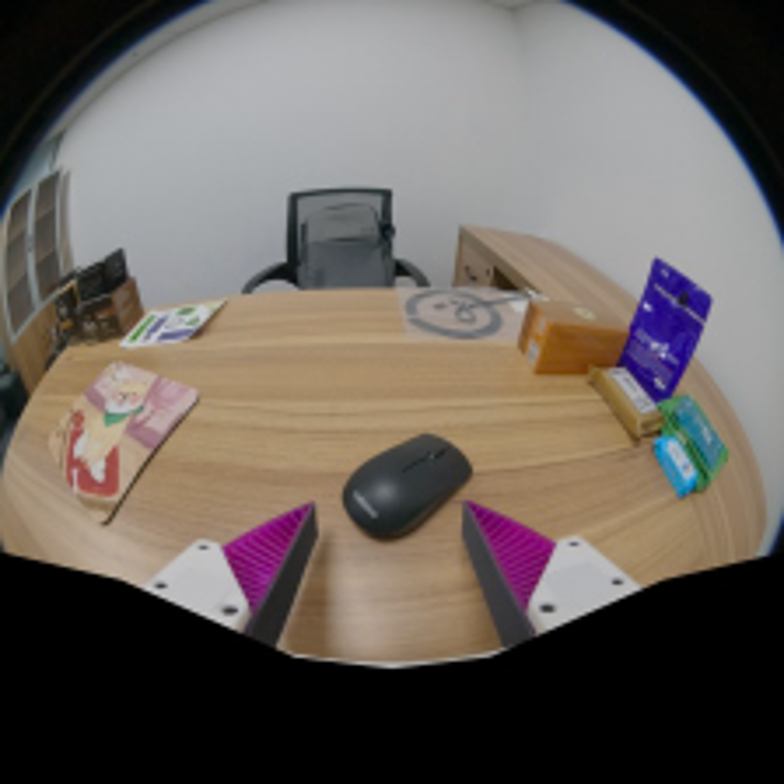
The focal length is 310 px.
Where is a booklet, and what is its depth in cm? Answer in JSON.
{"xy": [145, 404], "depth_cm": 28.5}
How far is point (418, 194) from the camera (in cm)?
135.1
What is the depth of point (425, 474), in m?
0.219
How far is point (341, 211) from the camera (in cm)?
96.4
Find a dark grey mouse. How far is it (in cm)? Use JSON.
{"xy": [397, 488], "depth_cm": 20.6}
